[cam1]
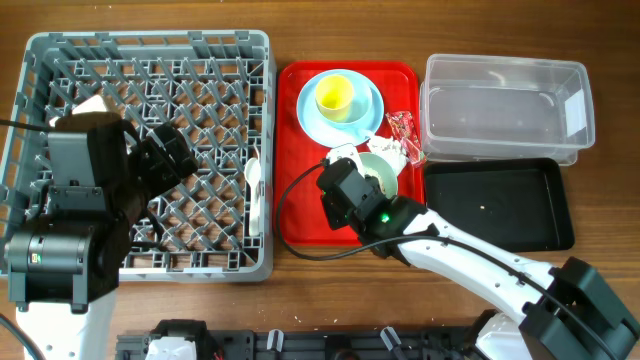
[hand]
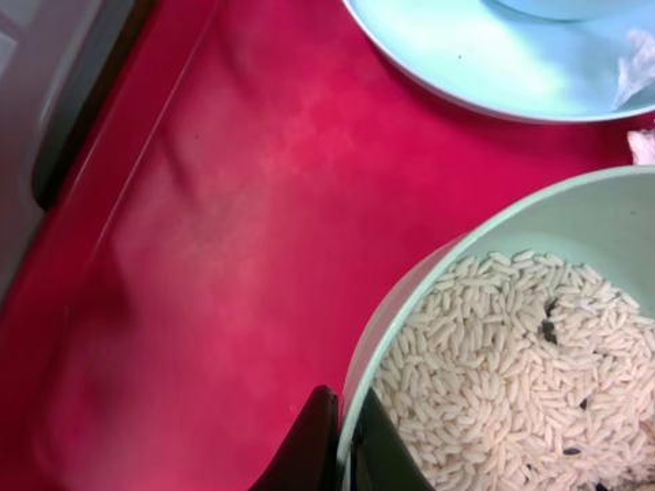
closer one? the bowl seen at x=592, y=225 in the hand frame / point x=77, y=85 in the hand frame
bowl seen at x=592, y=225 in the hand frame
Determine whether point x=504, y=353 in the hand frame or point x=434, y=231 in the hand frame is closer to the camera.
point x=504, y=353 in the hand frame
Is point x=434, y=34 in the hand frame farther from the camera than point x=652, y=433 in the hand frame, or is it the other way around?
point x=434, y=34 in the hand frame
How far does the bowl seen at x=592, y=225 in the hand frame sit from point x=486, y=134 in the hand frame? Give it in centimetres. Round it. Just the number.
8
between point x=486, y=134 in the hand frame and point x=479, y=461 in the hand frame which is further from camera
point x=486, y=134 in the hand frame
